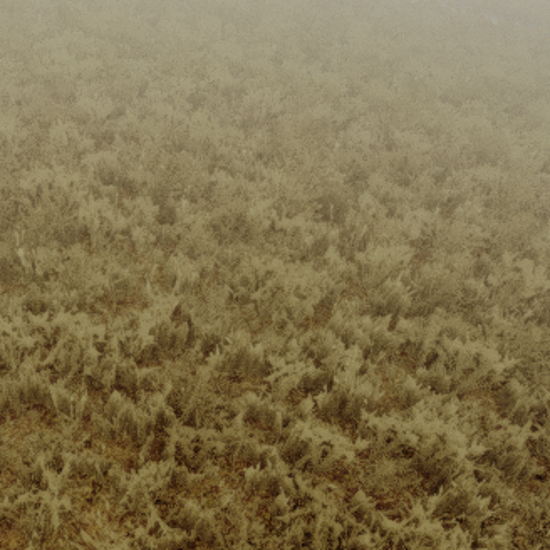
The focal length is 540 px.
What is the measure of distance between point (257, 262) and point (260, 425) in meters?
1.57

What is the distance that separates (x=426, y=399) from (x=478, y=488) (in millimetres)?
807

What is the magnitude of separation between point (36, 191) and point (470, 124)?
307 inches

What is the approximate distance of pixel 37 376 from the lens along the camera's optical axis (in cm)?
381

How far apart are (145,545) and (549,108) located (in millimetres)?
11280

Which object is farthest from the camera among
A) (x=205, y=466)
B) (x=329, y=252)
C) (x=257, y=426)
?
(x=329, y=252)

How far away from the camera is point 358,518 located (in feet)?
13.0

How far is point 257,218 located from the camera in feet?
19.2

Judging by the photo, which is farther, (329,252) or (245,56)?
(245,56)

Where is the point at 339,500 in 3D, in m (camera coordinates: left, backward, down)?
(-0.44, -4.04, 1.66)

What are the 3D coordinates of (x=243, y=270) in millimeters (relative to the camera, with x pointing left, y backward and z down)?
(338, -5342, -40)

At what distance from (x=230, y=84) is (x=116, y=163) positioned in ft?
11.3

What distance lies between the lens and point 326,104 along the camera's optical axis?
31.4 feet

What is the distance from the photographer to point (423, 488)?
4335 millimetres

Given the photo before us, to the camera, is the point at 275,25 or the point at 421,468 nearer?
the point at 421,468

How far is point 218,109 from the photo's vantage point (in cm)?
860

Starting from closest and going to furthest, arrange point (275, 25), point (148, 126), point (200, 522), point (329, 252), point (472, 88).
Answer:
point (200, 522) → point (329, 252) → point (148, 126) → point (472, 88) → point (275, 25)

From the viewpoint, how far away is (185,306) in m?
4.82

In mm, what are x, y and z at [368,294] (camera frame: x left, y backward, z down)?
(-912, -5764, 202)

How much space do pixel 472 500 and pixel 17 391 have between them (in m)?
3.37

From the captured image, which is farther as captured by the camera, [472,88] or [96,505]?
[472,88]

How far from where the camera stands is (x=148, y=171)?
614 cm

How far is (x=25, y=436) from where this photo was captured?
352 centimetres
